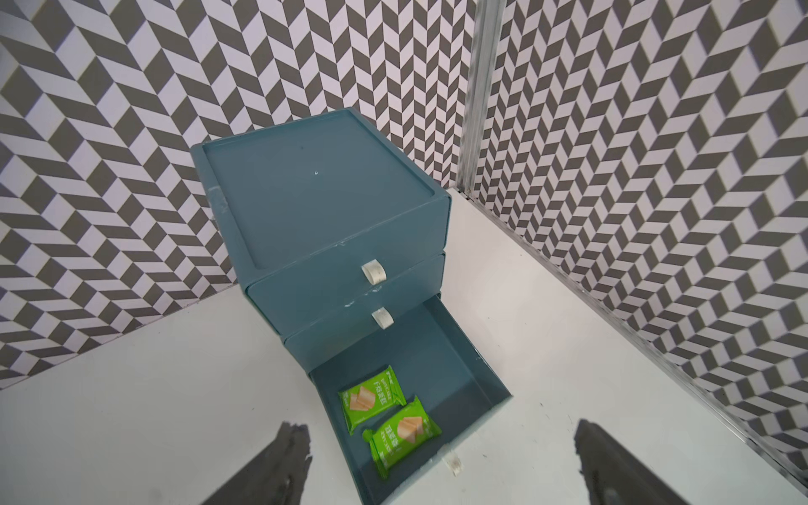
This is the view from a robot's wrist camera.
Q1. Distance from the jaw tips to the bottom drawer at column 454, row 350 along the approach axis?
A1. 26.3 cm or so.

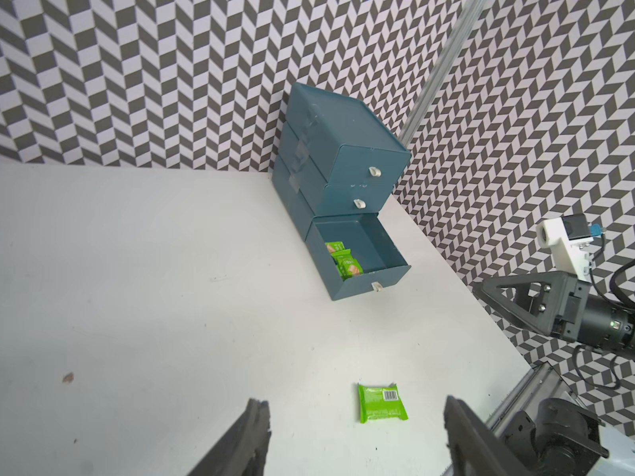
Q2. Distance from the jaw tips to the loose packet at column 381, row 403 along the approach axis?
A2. 22.0 cm or so.

